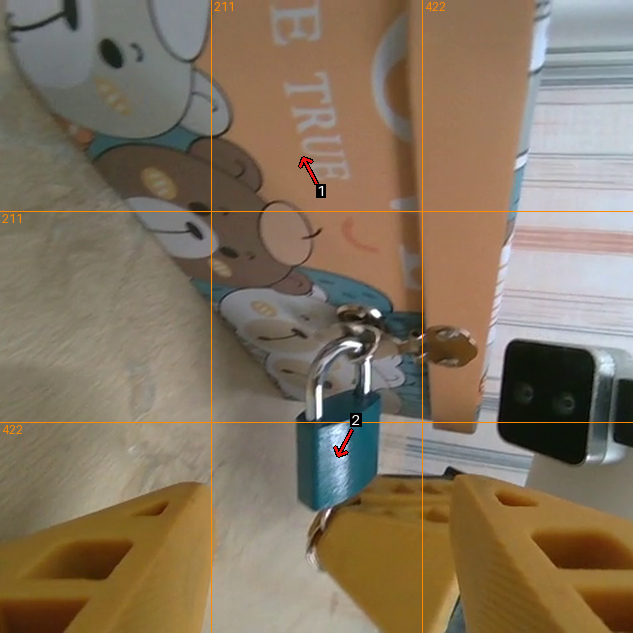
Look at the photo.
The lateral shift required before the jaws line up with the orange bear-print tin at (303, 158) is 0.6 cm to the left.
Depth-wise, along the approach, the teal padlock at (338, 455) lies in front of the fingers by 2.6 cm.
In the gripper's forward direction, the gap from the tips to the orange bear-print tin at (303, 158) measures 2.0 cm.
